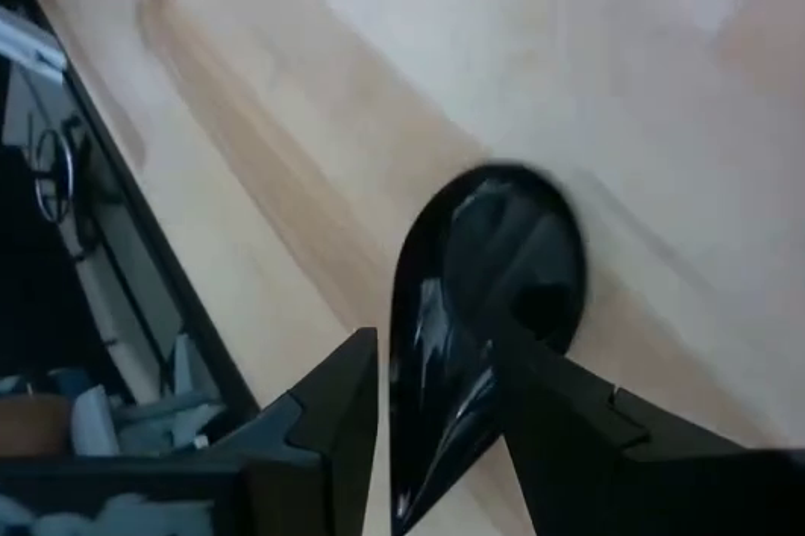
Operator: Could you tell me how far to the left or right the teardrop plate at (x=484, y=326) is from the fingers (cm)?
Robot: right: 1.0 cm
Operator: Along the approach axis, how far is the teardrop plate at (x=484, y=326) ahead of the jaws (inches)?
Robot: 0.5 in
